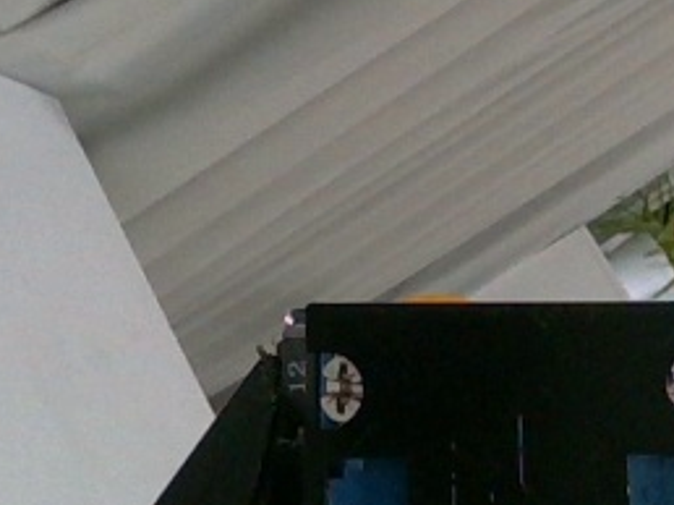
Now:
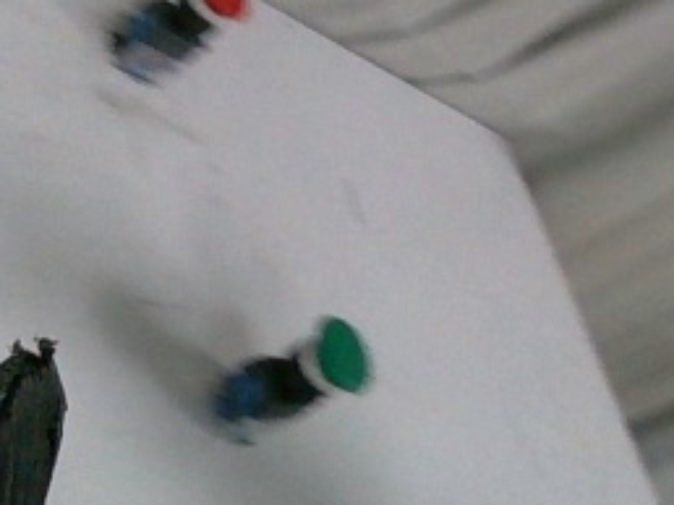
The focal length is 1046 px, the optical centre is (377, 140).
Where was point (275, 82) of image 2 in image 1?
out of view
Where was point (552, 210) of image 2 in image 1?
[117, 170]
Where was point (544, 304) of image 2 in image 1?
[102, 278]
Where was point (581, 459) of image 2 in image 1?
[146, 441]
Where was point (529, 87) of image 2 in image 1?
[66, 41]
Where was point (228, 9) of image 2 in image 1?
out of view
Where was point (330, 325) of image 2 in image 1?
out of view
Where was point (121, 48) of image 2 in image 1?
out of view
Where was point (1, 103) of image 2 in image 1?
out of view
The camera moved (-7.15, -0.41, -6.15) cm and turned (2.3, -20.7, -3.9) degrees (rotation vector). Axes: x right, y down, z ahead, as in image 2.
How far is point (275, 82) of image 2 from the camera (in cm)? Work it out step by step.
Same point in image 1: out of view, so can't triangulate
Depth: about 74.2 cm
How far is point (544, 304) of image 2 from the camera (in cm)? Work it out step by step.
Same point in image 1: (102, 278)
Lens distortion: small
Without the rotation = (102, 278) rotated by (-2.3, 20.7, 3.9) degrees = (476, 311)
Parallax in x = 476 - 544 = -68 px
Pixels from centre = 476 - 377 = 99 px
Depth = (focal length * move right - pixels from centre * move ahead) / parallax = (1046 * (-7.15) - 99 * (-6.15)) / (-68) = (-7478.9 - (-608.85)) / (-68) = -6870.05 / (-68) = 101.0 cm
